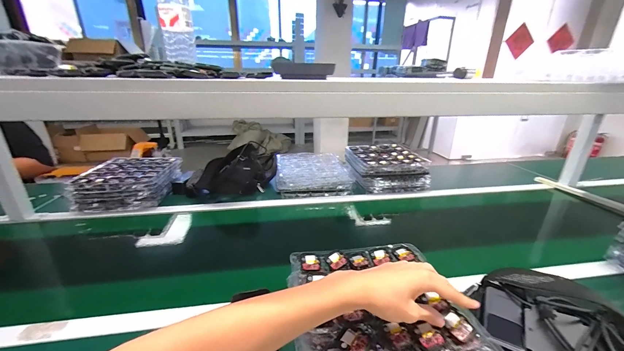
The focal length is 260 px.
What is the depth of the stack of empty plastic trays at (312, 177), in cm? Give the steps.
Endpoints: (271, 184), (353, 179)
Real span ≈ 35.1 cm
Span in pixels = √((353 - 271)² + (184 - 179)²) = 82 px
Distance from the camera = focal length × real span / span in pixels = 260 × 35.1 / 82 = 111.3 cm
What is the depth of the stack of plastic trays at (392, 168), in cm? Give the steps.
Endpoints: (349, 167), (430, 163)
Real span ≈ 34.1 cm
Span in pixels = √((430 - 349)² + (167 - 163)²) = 81 px
Distance from the camera = focal length × real span / span in pixels = 260 × 34.1 / 81 = 109.5 cm
